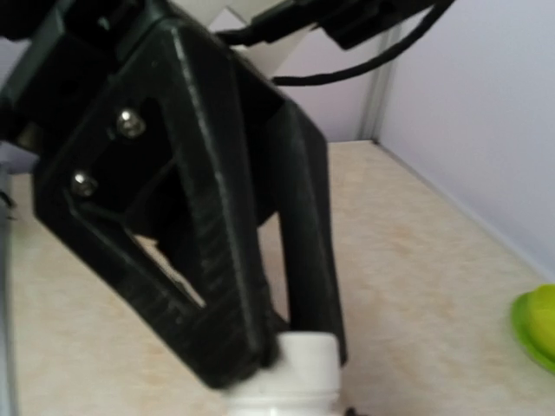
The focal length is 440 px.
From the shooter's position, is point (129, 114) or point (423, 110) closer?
point (129, 114)

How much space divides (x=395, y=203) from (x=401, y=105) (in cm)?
27.7

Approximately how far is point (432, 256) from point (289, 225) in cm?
56.3

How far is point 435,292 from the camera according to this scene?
55.7 centimetres

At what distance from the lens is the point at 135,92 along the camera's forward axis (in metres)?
0.101

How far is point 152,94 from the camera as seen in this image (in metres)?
0.098

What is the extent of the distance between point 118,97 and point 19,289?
0.445m

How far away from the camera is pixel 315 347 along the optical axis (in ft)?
0.270

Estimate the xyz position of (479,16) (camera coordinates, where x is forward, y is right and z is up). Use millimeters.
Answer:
(688, 358, 333)

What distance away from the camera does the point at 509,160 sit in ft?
2.260

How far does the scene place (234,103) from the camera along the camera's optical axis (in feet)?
0.334

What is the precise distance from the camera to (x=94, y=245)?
0.105m

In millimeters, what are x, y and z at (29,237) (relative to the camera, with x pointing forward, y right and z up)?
(527, -315, -38)

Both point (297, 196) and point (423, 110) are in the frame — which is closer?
point (297, 196)

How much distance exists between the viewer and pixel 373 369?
17.33 inches

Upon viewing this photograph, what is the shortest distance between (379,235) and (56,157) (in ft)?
1.903

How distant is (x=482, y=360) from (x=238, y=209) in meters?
0.486

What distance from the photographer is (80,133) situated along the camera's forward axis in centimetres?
11.1

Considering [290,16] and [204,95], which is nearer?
[204,95]

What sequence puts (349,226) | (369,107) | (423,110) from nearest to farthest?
(349,226) < (423,110) < (369,107)

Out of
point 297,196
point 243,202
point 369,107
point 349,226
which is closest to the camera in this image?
point 243,202

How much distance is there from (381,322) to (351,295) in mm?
52

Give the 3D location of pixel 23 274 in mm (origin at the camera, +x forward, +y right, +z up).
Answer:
(474, -292, -78)
